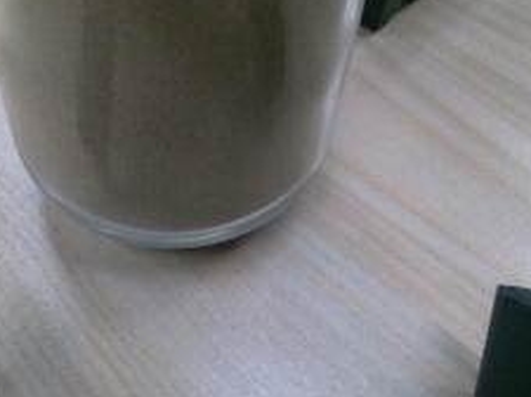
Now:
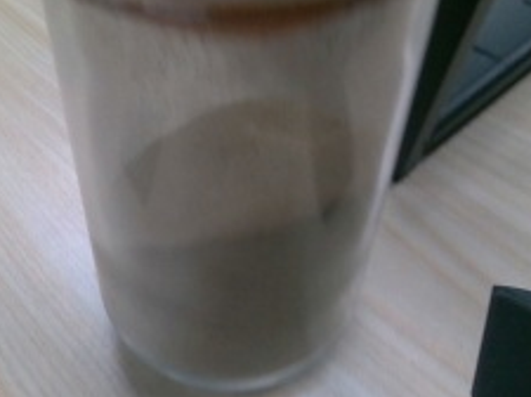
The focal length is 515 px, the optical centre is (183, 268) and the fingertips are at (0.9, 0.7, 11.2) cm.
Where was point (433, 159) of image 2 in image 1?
[414, 7]
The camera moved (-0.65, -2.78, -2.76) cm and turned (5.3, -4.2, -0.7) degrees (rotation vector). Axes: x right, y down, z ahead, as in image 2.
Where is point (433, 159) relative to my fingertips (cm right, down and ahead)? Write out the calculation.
In image 1: (414, 7)
Lens distortion: small
With the camera's turn undone = (414, 7) rotated by (-5.3, 4.2, 0.7) degrees = (453, 59)
Disparity in y = 59 - 159 = -100 px
Pixels from centre = 59 - 268 = -209 px
Depth = (focal length * move down - pixels from centre * move ahead) / disparity = (515 * (-2.78) - (-209) * (-2.76)) / (-100) = (-1431.7 - 576.84) / (-100) = -2008.54 / (-100) = 20.1 cm
Right of the camera = (x - centre x) * depth / focal length = (433 - 183) * 20.1 / 515 = 9.8 cm
Down from the camera = (y - centre y) * depth / focal length = (159 - 268) * 20.1 / 515 = -4.3 cm
From the fingertips = (right, down, depth) - fingertips = (9.8, -4.3, 20.1) - (0.9, 0.7, 11.2) = (8.9, -5.0, 8.9) cm
Between the fingers? no
